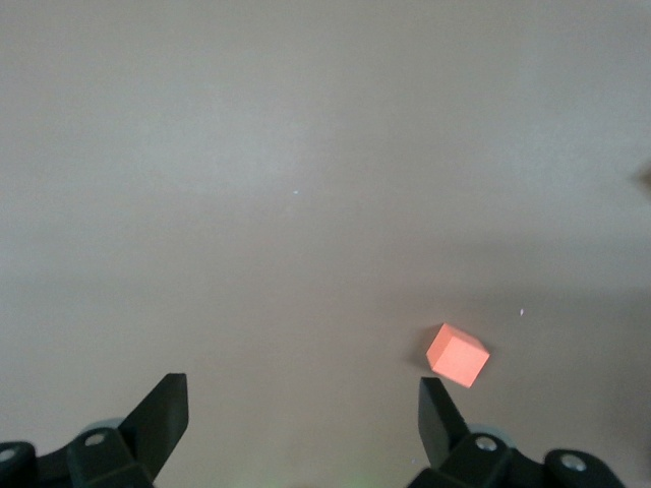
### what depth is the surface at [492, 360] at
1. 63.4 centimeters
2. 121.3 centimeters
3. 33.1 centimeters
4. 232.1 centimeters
1.

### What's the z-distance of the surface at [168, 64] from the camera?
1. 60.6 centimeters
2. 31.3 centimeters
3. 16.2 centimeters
1.

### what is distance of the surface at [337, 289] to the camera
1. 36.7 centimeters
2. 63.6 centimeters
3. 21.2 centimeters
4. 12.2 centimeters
2.

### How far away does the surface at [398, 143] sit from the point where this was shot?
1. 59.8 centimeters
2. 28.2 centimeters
1.

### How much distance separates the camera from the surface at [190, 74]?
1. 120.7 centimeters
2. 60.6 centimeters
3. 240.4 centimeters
2.

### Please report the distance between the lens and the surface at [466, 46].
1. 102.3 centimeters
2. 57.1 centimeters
2.

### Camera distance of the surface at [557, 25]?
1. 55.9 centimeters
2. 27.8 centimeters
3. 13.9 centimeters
1.

